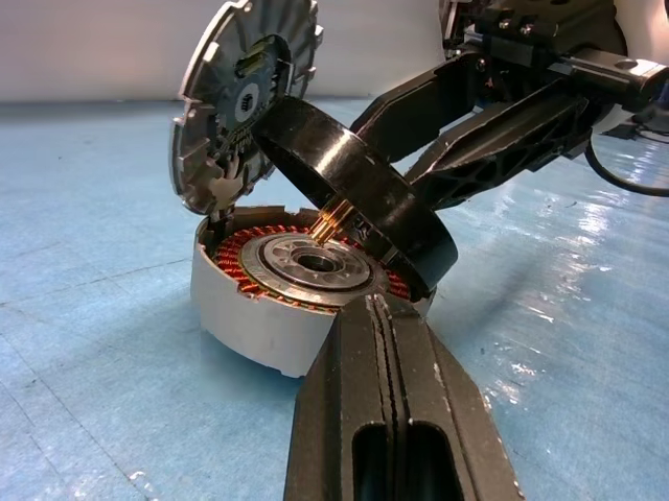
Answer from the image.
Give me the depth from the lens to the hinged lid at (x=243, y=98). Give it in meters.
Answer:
approx. 0.134 meters
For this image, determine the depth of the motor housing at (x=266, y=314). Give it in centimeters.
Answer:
approx. 11.7 centimeters
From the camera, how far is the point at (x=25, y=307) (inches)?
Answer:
approx. 6.4 inches
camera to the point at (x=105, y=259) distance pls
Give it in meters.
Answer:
approx. 0.202 meters
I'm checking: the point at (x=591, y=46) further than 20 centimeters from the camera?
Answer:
nope
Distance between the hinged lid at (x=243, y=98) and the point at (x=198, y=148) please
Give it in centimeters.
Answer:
approx. 2.5 centimeters
